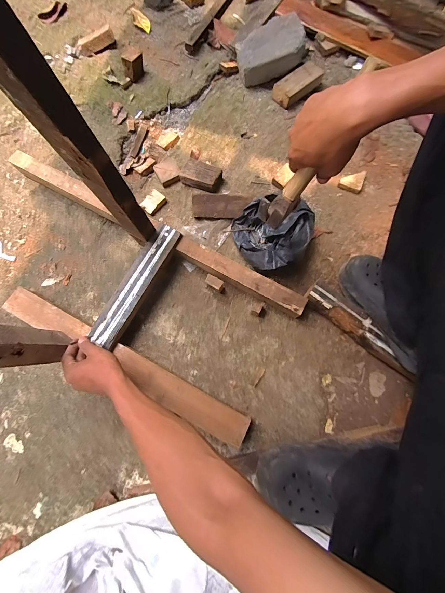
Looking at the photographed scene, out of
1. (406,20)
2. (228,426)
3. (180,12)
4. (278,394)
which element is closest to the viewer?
(228,426)

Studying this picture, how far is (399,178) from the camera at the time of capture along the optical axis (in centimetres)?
71.4

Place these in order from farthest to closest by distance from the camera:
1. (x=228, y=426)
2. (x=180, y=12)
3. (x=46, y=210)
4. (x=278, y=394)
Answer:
1. (x=180, y=12)
2. (x=46, y=210)
3. (x=278, y=394)
4. (x=228, y=426)

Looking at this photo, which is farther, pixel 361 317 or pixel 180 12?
pixel 180 12

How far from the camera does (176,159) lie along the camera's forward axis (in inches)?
27.95

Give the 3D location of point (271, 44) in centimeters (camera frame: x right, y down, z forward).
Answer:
(13.3, -69.6, 69.2)

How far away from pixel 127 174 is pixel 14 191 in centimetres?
29.7

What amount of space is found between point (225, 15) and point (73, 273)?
0.988 m

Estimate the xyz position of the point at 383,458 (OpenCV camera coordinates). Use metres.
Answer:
(0.252, 0.251, 0.463)

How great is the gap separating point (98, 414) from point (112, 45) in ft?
3.569

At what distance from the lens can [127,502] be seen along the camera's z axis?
52.7 centimetres

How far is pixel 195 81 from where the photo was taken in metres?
0.770

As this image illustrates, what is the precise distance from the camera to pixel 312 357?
2.002 feet

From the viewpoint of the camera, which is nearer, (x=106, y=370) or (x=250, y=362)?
(x=106, y=370)

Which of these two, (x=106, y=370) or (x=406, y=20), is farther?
(x=406, y=20)

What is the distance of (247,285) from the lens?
0.583m

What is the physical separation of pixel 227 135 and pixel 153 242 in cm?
39.7

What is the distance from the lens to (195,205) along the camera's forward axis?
0.640 m

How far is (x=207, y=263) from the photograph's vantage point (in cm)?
58.7

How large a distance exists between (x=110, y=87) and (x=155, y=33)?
0.270 m

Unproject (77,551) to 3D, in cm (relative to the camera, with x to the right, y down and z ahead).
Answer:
(-23.9, 41.3, 47.4)

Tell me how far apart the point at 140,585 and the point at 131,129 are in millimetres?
1008

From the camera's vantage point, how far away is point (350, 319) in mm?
594
